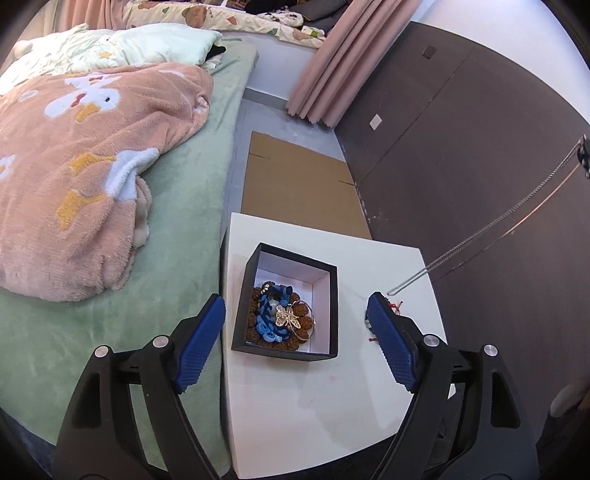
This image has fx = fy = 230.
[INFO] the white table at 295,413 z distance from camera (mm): 213
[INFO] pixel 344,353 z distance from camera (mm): 288
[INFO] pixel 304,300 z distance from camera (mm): 307
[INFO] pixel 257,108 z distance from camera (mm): 1472
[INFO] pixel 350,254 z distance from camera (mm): 398
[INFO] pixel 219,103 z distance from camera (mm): 499
